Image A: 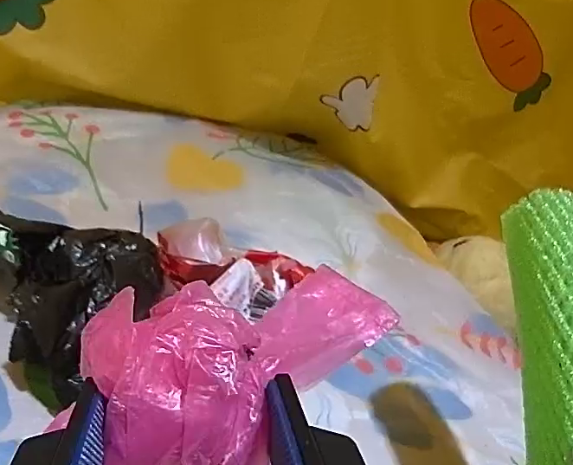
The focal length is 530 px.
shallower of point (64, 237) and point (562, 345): Point (562, 345).
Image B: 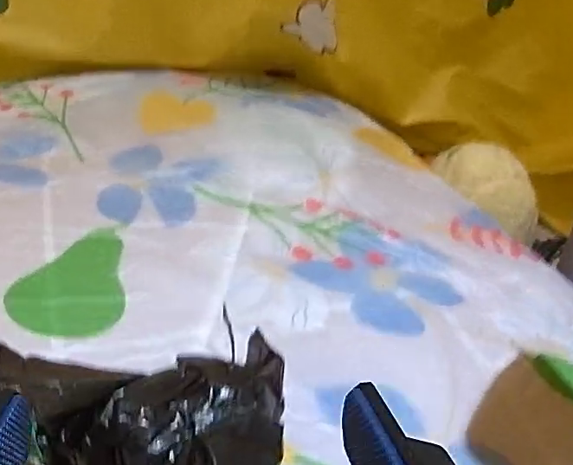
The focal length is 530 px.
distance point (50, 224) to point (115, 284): 6.7 centimeters.
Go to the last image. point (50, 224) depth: 28.2 centimeters.
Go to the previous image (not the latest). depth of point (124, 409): 10.0 centimeters.
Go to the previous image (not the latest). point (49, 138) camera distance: 36.2 centimeters.
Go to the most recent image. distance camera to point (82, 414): 12.9 centimeters.
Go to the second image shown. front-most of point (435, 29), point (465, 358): Point (465, 358).
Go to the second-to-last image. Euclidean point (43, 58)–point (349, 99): 26.1 centimeters.
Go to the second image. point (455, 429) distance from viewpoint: 21.6 centimeters.
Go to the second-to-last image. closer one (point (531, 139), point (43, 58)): Point (43, 58).
